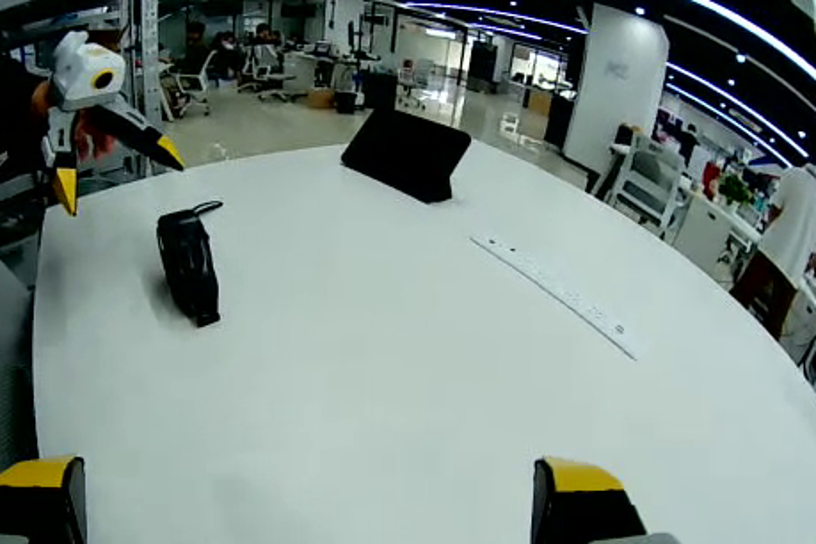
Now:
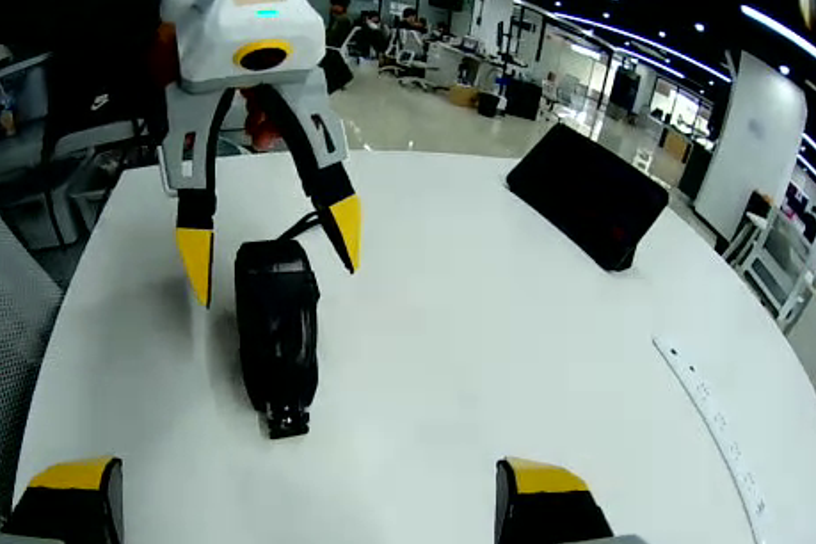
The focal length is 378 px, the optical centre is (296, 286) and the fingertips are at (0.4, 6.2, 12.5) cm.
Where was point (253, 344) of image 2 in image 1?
[177, 265]
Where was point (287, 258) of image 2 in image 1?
[187, 217]
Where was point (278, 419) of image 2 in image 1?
[199, 312]
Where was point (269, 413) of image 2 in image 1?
[194, 311]
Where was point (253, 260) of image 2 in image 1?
[167, 221]
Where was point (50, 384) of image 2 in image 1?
[43, 358]
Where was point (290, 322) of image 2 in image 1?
[195, 245]
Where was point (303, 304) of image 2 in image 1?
[200, 237]
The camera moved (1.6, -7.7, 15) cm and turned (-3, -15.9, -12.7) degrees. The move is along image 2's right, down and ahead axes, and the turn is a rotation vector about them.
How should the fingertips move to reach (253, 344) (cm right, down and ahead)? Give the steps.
Same point in image 1: (177, 265)
Lens distortion: small
Corrected for the turn = (177, 265) rotated by (3, 15.9, 12.7) degrees = (294, 233)
Disparity in y = 233 - 344 = -111 px
Pixels from centre = 233 - 286 = -53 px
Depth = (focal length * move down - pixels from centre * move ahead) / disparity = (378 * (-7.7) - (-53) * 15) / (-111) = (-2910.6 - (-795)) / (-111) = -2115.6 / (-111) = 19.1 cm
Right of the camera = (x - centre x) * depth / focal length = (253 - 296) * 19.1 / 378 = -2.2 cm
Down from the camera = (y - centre y) * depth / focal length = (344 - 286) * 19.1 / 378 = 2.9 cm
From the fingertips = (right, down, depth) - fingertips = (-2.2, 2.9, 19.1) - (0.4, 6.2, 12.5) = (-2.6, -3.3, 6.6) cm
Between the fingers? no
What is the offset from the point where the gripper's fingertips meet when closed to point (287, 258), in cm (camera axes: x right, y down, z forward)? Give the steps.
Same point in image 1: (187, 217)
Lens distortion: too large to triangulate
Estimated depth ~ 20.5 cm
Right of the camera = (x - centre x) * depth / focal length = (287 - 296) * 20.5 / 378 = -0.5 cm
Down from the camera = (y - centre y) * depth / focal length = (258 - 286) * 20.5 / 378 = -1.5 cm
From the fingertips = (right, down, depth) - fingertips = (-0.5, -1.5, 20.5) - (0.4, 6.2, 12.5) = (-0.9, -7.7, 8.0) cm
Between the fingers? no
